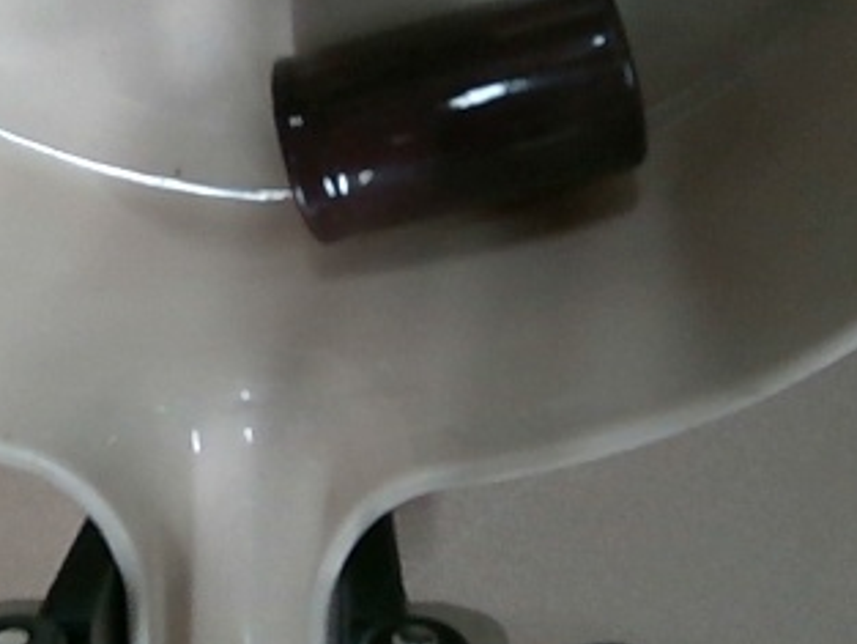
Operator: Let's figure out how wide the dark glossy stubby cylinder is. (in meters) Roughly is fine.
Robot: 0.03 metres
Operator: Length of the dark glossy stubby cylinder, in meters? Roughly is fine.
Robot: 0.06 metres
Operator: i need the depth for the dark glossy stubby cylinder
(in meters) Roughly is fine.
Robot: 0.16 metres
